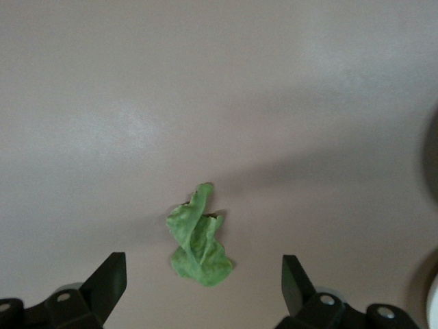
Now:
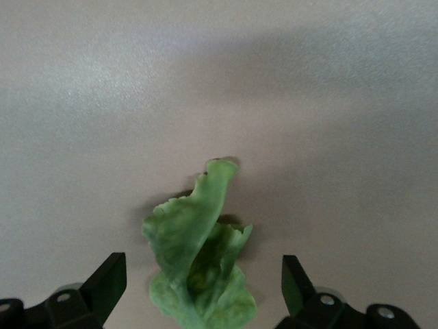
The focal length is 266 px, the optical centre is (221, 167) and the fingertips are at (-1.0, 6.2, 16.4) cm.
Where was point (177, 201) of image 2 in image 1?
[183, 206]
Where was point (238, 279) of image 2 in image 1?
[220, 250]
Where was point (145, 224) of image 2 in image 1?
[167, 219]
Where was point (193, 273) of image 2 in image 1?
[192, 242]
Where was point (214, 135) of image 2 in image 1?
[199, 172]
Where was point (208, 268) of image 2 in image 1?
[200, 239]
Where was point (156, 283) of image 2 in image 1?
[174, 255]
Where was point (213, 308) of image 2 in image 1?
[204, 258]
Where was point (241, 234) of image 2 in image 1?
[216, 220]
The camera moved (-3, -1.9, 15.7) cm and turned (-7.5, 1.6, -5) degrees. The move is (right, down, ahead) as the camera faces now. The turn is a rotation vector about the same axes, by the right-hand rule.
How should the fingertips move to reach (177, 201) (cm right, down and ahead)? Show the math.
Same point in image 1: (183, 206)
Lens distortion: small
Corrected for the turn = (183, 206) rotated by (7.5, -1.6, 5) degrees = (174, 167)
Parallax in y = 167 - 201 = -34 px
Pixels from centre = 167 - 167 = 0 px
Depth = (focal length * move down - pixels from centre * move ahead) / parallax = (266 * (-1.9) - 0 * 15.7) / (-34) = (-505.4 - 0) / (-34) = -505.4 / (-34) = 14.9 cm
Right of the camera = (x - centre x) * depth / focal length = (177 - 221) * 14.9 / 266 = -2.5 cm
Down from the camera = (y - centre y) * depth / focal length = (201 - 167) * 14.9 / 266 = 1.9 cm
From the fingertips = (right, down, depth) - fingertips = (-2.5, 1.9, 14.9) - (-1.0, 6.2, 16.4) = (-1.5, -4.3, -1.5) cm
Would the fingertips close on that exact spot? no
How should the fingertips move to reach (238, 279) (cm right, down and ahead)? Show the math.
Same point in image 1: (220, 250)
Lens distortion: small
Corrected for the turn = (220, 250) rotated by (7.5, -1.6, 5) degrees = (207, 212)
Parallax in y = 212 - 279 = -67 px
Pixels from centre = 212 - 167 = 45 px
Depth = (focal length * move down - pixels from centre * move ahead) / parallax = (266 * (-1.9) - 45 * 15.7) / (-67) = (-505.4 - 706.5) / (-67) = -1211.9 / (-67) = 18.1 cm
Right of the camera = (x - centre x) * depth / focal length = (238 - 221) * 18.1 / 266 = 1.2 cm
Down from the camera = (y - centre y) * depth / focal length = (279 - 167) * 18.1 / 266 = 7.6 cm
From the fingertips = (right, down, depth) - fingertips = (1.2, 7.6, 18.1) - (-1.0, 6.2, 16.4) = (2.2, 1.4, 1.7) cm
Would the fingertips close on that exact spot? no
